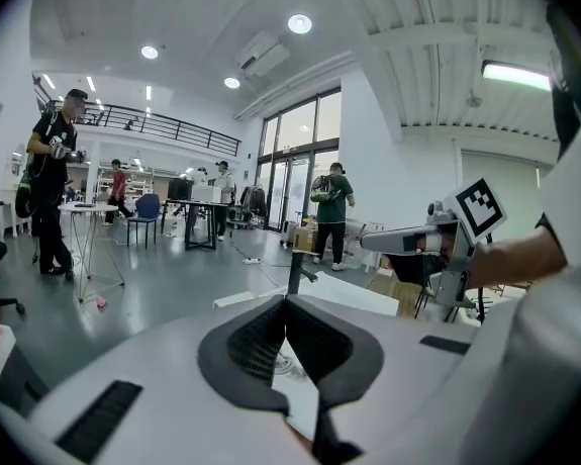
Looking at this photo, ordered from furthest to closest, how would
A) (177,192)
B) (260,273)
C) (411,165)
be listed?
(177,192) > (411,165) > (260,273)

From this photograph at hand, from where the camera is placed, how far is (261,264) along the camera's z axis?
6.736ft

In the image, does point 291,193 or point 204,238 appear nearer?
point 204,238

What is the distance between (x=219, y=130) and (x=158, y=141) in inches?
94.49

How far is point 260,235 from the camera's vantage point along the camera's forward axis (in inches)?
158.04

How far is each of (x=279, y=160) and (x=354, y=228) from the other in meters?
3.314

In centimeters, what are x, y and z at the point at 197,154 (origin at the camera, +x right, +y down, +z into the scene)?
(-332.0, -277.9, 445.9)

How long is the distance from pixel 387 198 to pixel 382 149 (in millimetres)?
962

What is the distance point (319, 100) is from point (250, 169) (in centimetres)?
329.7

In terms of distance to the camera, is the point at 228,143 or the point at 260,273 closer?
the point at 260,273

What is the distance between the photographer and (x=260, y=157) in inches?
198.51

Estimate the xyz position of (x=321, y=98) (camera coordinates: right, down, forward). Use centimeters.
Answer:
(98.0, -392.0, 348.9)

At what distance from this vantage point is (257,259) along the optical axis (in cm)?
210.6

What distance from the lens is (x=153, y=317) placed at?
2.318ft

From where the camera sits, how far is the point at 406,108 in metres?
1.544

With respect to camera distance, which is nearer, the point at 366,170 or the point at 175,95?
the point at 366,170

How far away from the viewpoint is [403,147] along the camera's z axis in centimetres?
214.3

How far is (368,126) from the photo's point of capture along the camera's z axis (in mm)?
2499

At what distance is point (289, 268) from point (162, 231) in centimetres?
259.3

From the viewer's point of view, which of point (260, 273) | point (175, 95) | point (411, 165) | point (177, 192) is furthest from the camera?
point (175, 95)

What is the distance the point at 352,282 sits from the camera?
1.938m

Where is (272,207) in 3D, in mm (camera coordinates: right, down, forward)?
(-588, -803, 4833)

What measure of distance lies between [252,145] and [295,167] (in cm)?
235.6
